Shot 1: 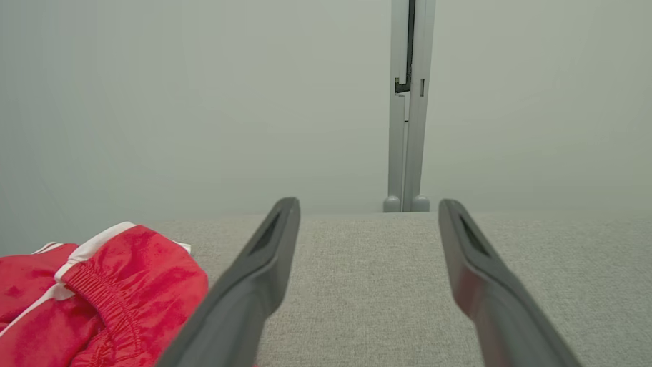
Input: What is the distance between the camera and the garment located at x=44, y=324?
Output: 0.240 m
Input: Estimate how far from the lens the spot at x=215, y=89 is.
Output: 0.721 m
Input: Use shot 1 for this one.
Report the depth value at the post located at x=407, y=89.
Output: 0.709 m
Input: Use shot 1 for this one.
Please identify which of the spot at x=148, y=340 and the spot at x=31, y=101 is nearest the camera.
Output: the spot at x=148, y=340
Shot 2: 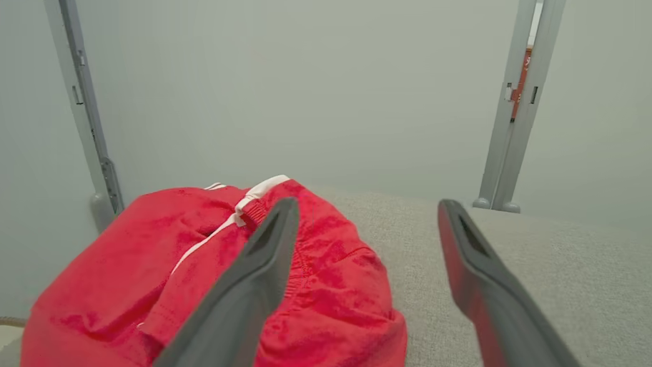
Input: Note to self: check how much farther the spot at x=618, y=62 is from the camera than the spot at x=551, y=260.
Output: 0.262 m
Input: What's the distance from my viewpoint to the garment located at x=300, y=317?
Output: 0.212 m
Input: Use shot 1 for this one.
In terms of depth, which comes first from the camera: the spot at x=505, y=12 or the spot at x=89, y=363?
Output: the spot at x=89, y=363
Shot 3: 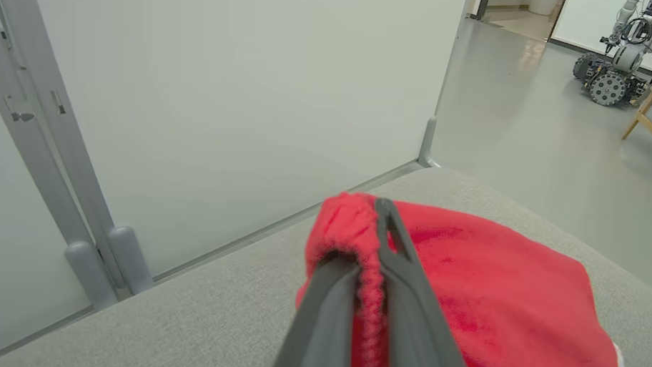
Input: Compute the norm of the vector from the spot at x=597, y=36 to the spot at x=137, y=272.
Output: 4.216 m
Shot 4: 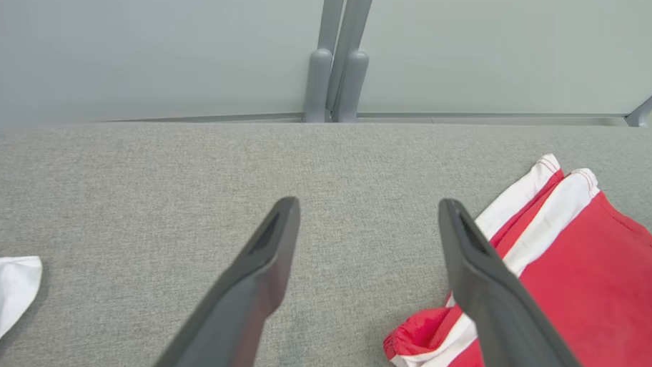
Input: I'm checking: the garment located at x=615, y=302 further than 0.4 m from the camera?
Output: no
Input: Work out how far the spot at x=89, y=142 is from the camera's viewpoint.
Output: 0.312 m
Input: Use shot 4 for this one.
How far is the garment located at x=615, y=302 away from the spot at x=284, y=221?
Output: 0.299 m
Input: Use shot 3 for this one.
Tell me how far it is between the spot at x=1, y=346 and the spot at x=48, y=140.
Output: 0.399 m
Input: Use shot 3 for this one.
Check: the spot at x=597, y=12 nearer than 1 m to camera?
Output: no
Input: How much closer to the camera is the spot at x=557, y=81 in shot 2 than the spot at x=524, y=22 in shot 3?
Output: 3.548 m
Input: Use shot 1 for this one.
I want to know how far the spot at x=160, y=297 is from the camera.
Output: 0.257 m
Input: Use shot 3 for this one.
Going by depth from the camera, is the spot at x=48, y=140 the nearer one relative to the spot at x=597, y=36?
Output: yes
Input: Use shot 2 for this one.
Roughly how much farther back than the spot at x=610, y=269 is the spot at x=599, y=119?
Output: 0.322 m
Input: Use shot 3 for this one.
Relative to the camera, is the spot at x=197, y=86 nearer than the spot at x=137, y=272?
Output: yes
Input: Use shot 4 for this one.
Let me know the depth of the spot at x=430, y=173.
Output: 0.341 m
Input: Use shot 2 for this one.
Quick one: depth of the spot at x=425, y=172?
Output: 0.802 m
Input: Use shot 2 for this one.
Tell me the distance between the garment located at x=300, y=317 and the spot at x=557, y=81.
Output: 0.710 m
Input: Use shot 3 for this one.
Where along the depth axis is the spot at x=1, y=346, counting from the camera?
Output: 0.626 m
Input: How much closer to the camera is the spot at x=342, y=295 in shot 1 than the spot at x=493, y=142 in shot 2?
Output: 0.422 m
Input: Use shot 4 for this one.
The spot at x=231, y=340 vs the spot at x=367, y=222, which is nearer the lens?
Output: the spot at x=231, y=340
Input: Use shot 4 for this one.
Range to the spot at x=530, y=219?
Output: 0.294 m
